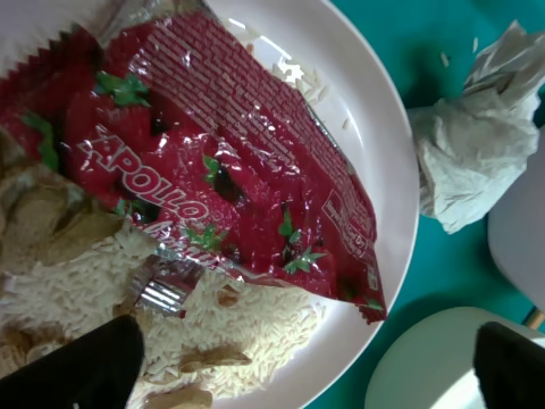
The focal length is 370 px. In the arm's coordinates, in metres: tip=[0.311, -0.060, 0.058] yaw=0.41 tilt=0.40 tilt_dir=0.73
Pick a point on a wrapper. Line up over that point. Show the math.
Wrapper: at (153, 114)
Where the gripper would land: (282, 295)
Gap right in the picture ≈ -0.030 m
Gap up in the picture ≈ 0.054 m
Picture right, in the arm's axes = (cos(yaw), sin(yaw)) = (cos(0.41), sin(0.41)) = (0.917, 0.399)
Picture up, in the arm's axes = (-sin(yaw), cos(yaw)) = (-0.399, 0.917)
Move = gap right × picture right + gap up × picture up = -0.030 × (0.917, 0.399) + 0.054 × (-0.399, 0.917) = (-0.049, 0.038) m
New position = tip + move = (0.311, -0.060) + (-0.049, 0.038) = (0.262, -0.022) m
Length of the move = √((-0.049)² + 0.038²) = 0.062 m
Already lined up (within 0.02 m)? 0.062 ≥ 0.02, so no
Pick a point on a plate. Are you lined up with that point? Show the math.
Plate: at (310, 35)
Where the gripper would land: (282, 295)
Gap right in the picture ≈ 0.021 m
Gap up in the picture ≈ 0.077 m
Picture right, in the arm's axes = (cos(yaw), sin(yaw)) = (cos(0.41), sin(0.41)) = (0.917, 0.399)
Picture up, in the arm's axes = (-sin(yaw), cos(yaw)) = (-0.399, 0.917)
Move = gap right × picture right + gap up × picture up = 0.021 × (0.917, 0.399) + 0.077 × (-0.399, 0.917) = (-0.011, 0.079) m
New position = tip + move = (0.311, -0.060) + (-0.011, 0.079) = (0.300, 0.019) m
Length of the move = √((-0.011)² + 0.079²) = 0.080 m
Lined up (within 0.02 m)? 0.080 ≥ 0.02, so no
